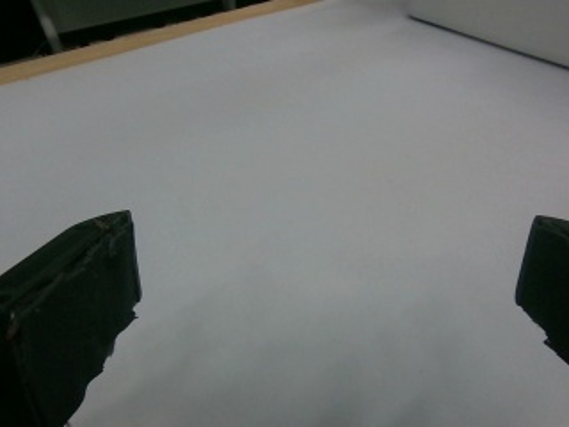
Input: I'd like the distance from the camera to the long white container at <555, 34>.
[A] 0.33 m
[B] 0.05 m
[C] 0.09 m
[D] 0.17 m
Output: A
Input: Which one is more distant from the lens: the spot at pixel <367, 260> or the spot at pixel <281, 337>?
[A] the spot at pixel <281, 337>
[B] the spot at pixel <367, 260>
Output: B
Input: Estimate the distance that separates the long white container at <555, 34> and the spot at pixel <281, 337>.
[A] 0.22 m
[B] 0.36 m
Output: B
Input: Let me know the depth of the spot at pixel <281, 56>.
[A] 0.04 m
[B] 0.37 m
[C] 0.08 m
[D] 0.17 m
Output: B
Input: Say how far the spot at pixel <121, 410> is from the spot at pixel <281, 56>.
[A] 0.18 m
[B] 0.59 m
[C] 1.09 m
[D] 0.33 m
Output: D
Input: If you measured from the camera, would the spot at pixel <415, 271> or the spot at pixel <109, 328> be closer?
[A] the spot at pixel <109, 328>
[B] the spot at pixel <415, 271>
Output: A
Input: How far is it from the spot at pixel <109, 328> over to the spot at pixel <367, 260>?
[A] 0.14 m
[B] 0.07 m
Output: A
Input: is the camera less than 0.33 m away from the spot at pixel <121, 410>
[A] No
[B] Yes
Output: B
